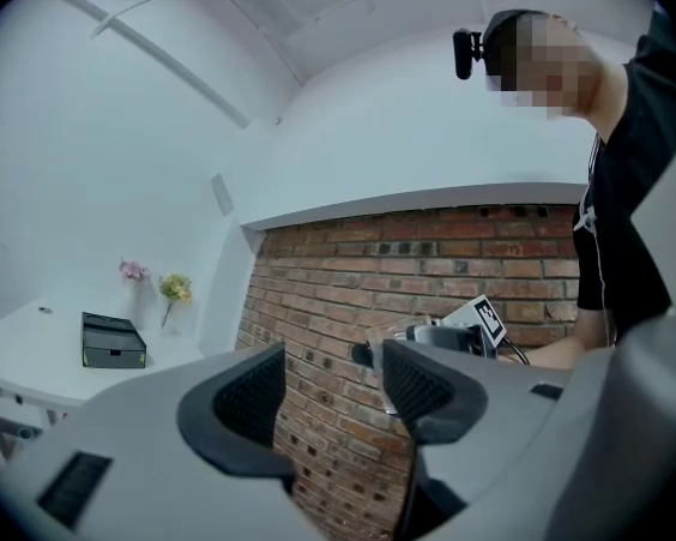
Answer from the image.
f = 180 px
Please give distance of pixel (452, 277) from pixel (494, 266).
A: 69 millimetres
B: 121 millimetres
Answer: B: 121 millimetres
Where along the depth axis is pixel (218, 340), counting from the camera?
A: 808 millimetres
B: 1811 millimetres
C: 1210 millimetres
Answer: A: 808 millimetres
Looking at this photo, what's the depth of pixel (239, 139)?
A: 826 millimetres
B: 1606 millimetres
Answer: A: 826 millimetres
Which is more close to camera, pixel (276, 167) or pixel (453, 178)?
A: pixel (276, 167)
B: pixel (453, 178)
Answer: B: pixel (453, 178)
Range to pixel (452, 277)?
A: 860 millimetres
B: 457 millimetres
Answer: B: 457 millimetres
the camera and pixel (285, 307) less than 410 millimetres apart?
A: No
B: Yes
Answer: A: No
